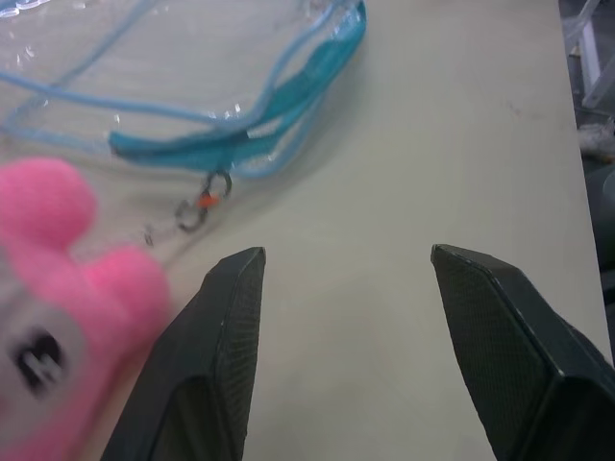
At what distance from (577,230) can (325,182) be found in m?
0.12

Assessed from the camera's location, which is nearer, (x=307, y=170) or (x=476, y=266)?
(x=476, y=266)

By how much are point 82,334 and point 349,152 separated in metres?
0.15

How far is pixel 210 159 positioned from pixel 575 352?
6.46 inches

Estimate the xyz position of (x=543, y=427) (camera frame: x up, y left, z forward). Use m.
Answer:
(-0.031, -0.037, 0.059)

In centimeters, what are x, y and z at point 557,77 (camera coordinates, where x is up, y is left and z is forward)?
(10.6, -17.1, 25.6)

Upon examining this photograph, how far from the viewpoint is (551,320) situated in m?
0.06

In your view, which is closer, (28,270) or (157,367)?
(157,367)

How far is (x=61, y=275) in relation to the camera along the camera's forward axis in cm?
10.6

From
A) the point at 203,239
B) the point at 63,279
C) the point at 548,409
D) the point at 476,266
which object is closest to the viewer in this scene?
the point at 548,409

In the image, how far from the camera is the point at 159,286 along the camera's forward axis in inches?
5.11

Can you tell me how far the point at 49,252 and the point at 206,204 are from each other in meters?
0.07

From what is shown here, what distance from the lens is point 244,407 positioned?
7.1 cm

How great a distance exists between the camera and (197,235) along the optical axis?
0.16 m

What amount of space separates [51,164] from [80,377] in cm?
6.5

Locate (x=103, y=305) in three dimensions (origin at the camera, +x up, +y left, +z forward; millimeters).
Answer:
(-22, 61, 112)

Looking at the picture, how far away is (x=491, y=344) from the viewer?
70 mm

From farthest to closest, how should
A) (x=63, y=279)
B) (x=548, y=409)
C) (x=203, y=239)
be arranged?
(x=203, y=239)
(x=63, y=279)
(x=548, y=409)

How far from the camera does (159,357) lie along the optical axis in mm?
61

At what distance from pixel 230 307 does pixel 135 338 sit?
7.2 cm

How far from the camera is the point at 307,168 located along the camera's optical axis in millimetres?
195

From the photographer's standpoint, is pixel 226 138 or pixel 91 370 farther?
pixel 226 138

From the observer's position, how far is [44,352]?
3.81 inches
